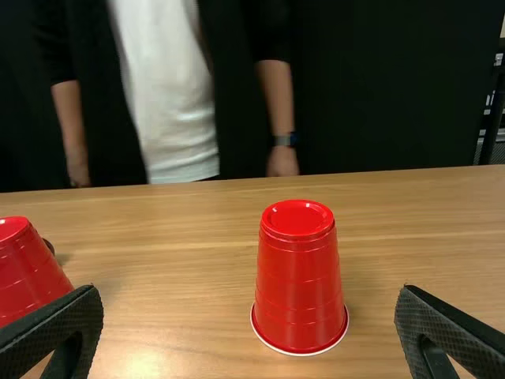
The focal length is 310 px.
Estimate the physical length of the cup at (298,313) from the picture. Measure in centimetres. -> 13.8 cm.
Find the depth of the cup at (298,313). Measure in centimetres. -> 25.8 cm.
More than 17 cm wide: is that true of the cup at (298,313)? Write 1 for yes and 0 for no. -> 0
